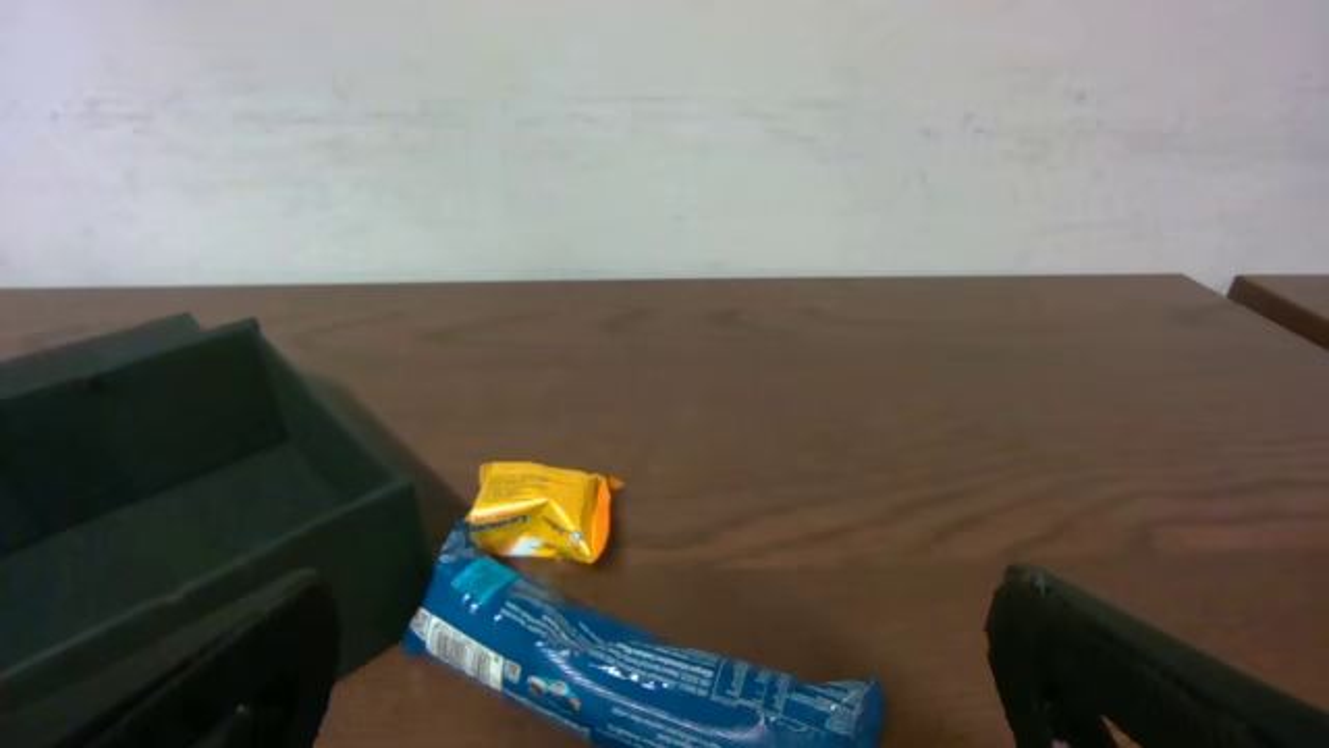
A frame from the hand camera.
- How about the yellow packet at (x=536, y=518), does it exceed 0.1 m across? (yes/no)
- No
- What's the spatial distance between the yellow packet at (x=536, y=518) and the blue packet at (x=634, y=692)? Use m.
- Approx. 0.105 m
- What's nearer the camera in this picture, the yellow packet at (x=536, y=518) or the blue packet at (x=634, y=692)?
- The blue packet
